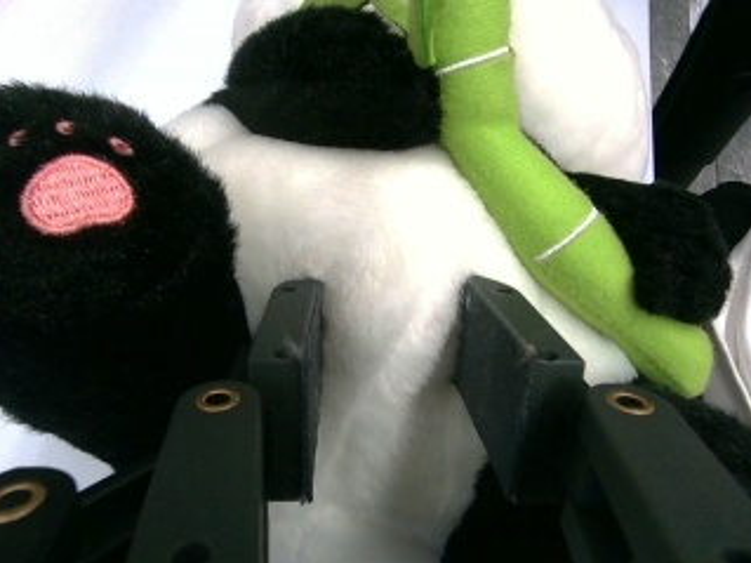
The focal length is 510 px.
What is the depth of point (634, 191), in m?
0.116
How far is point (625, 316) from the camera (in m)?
0.111
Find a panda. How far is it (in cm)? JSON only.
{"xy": [314, 130], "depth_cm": 12.6}
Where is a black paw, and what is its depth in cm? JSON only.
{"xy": [662, 222], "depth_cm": 11.2}
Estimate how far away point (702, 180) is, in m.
1.030
